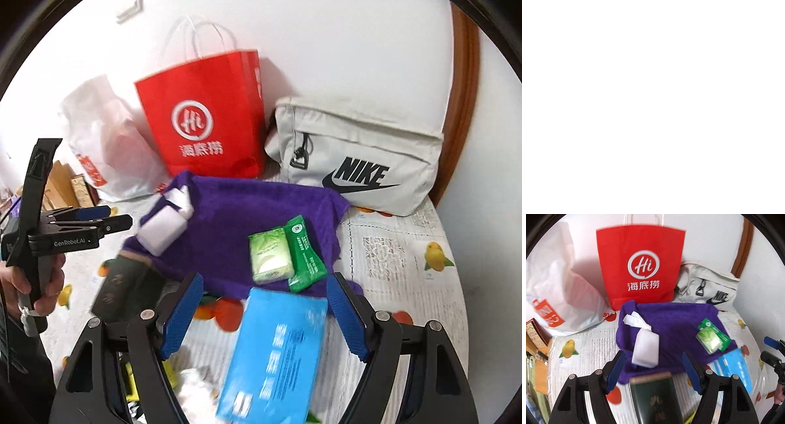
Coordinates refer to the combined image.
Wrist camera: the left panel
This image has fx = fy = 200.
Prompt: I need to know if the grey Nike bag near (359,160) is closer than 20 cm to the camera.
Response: no

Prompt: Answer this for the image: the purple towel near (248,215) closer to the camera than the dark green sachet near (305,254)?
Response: no

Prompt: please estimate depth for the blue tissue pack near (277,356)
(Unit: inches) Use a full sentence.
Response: The estimated depth of the blue tissue pack near (277,356) from the camera is 6.4 in.

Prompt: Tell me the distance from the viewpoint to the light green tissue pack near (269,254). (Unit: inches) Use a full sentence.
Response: Looking through the camera, the light green tissue pack near (269,254) is about 10.6 in away.

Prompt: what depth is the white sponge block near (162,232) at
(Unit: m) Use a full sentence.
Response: The white sponge block near (162,232) appears at a camera distance of 0.301 m.

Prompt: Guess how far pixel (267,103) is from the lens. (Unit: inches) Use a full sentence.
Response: Pixel (267,103) lies at roughly 15.8 in from the camera.

